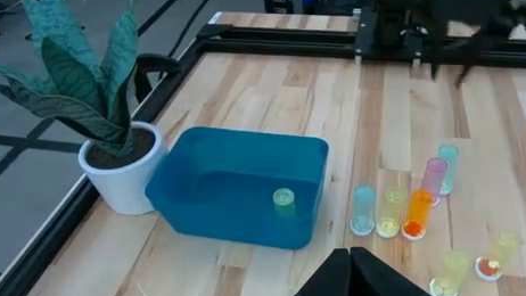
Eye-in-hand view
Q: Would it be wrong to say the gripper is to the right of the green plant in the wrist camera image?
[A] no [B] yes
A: [A]
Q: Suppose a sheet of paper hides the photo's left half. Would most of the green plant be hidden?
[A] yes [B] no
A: [A]
